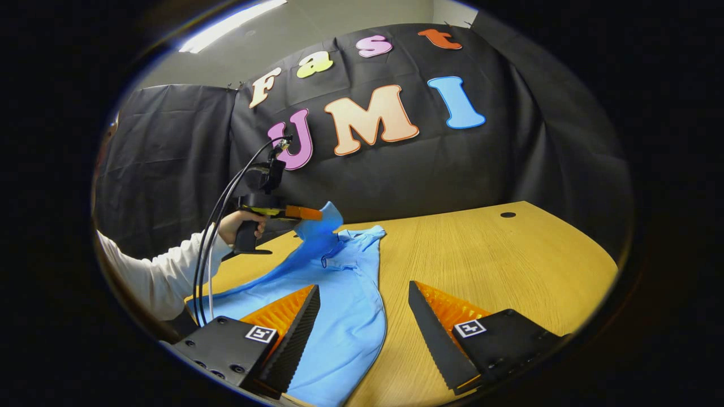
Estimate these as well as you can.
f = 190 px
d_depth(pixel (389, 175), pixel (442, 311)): 60.9 centimeters
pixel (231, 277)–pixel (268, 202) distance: 35.7 centimeters
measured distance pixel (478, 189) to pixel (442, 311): 66.2 centimeters
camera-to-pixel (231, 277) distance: 39.8 centimeters
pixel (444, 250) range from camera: 37.5 centimeters
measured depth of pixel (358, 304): 25.5 centimeters
